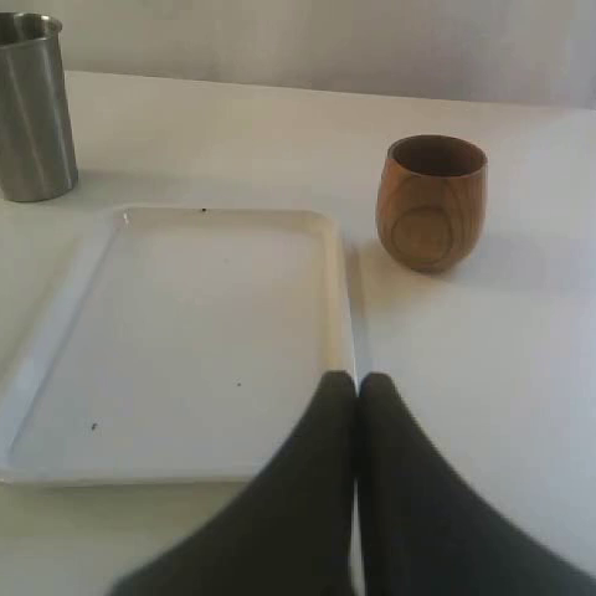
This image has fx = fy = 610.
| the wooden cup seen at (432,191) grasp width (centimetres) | 7.5 |
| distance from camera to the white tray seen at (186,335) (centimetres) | 38.3 |
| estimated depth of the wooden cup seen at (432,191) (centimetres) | 40.8 |
